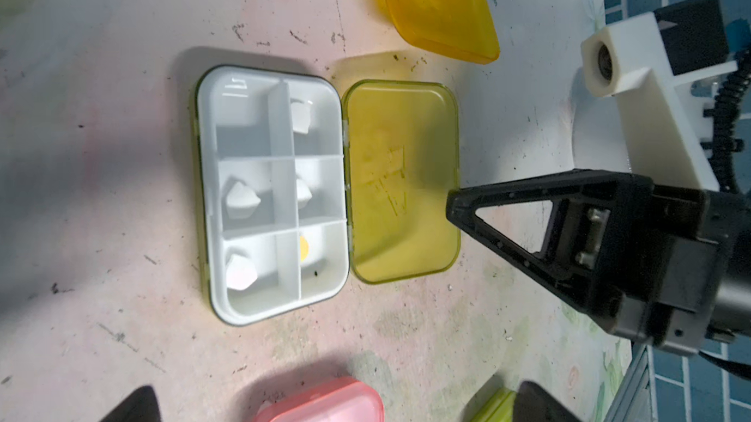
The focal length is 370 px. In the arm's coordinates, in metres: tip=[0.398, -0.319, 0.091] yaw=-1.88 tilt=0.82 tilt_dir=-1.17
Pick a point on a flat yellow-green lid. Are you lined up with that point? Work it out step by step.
Flat yellow-green lid: at (403, 183)
Spot straight below the gripper: (230, 321)
Offset right in the image ≈ 0.110 m
Offset up in the image ≈ 0.052 m
Image right, in the arm's axes = (cos(yaw), sin(yaw)) = (cos(-1.88), sin(-1.88)) = (-0.304, -0.953)
Image up, in the arm's axes = (-sin(yaw), cos(yaw)) = (0.953, -0.304)
Move = offset right · image right + offset up · image up = 0.110 · (-0.304, -0.953) + 0.052 · (0.953, -0.304) = (0.016, -0.121) m
Target = tip + move = (0.398, -0.319) + (0.016, -0.121) = (0.414, -0.440) m
Distance to move = √(0.016² + (-0.121)²) = 0.122 m
Lined up (within 0.02 m)? 0.122 ≥ 0.02, so no
